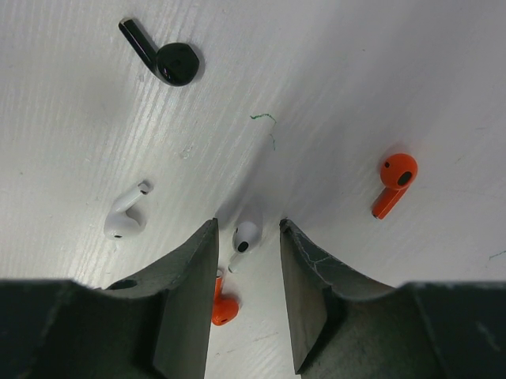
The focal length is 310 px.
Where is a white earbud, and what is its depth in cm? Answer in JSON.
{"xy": [120, 227], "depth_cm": 14.6}
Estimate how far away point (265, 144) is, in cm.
13.4
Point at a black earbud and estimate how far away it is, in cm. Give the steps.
Location: (175, 63)
Edges: (126, 38), (195, 73)
Apparent span = sqrt((195 - 126)^2 + (73 - 38)^2) = 77 px
Real span: about 2.9 cm
Depth = focal length * real span / apparent span = 310 * 2.9 / 77 = 11.7 cm
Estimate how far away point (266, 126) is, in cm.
13.1
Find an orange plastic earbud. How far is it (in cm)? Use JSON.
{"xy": [399, 169], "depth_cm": 12.3}
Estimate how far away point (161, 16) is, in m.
0.12
